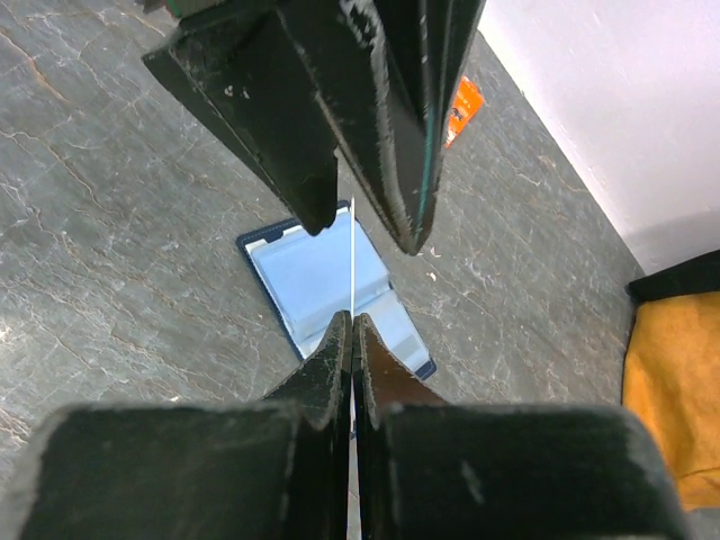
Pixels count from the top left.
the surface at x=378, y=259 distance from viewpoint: 35.0 cm
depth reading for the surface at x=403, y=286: 37.2 cm
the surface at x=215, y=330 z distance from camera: 27.7 cm
